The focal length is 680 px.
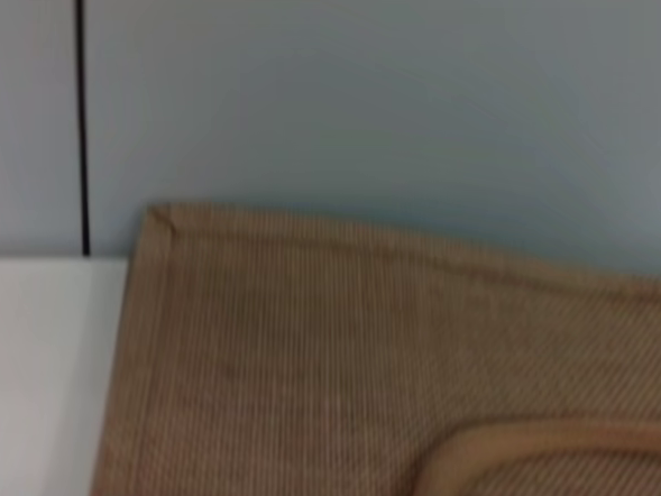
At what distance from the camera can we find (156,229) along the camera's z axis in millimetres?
315

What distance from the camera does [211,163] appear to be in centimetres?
29.6

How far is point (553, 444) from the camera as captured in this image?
0.287 meters

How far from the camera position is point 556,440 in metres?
0.288

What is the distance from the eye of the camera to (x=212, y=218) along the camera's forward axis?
0.316m
